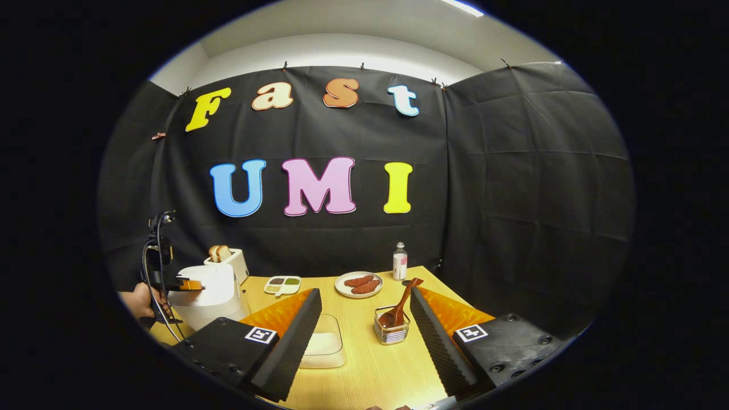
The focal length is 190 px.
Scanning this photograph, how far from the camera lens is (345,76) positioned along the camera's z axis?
84.2 centimetres

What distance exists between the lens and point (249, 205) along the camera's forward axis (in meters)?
0.758

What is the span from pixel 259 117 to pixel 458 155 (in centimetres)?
120.0

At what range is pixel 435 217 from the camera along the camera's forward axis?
1.052 metres

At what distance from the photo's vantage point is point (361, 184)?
2.994 feet

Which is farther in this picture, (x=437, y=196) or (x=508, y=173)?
(x=437, y=196)

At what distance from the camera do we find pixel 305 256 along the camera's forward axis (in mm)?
855

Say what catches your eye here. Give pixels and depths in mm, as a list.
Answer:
- wooden spoon (398,307): 395 mm

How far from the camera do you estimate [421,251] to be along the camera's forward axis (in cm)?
103.1

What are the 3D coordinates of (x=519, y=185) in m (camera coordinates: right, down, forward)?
(0.772, -0.138, 0.662)

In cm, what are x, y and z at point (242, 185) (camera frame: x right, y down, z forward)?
(-60.4, -13.4, 73.7)

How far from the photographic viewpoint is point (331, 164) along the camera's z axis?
2.823ft

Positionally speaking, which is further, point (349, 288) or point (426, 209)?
point (426, 209)

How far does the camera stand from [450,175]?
1.060 m

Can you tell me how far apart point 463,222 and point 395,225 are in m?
0.415

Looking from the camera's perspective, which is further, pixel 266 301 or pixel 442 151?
pixel 442 151

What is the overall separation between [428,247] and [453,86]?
54.72 inches

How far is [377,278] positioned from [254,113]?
3.696 feet
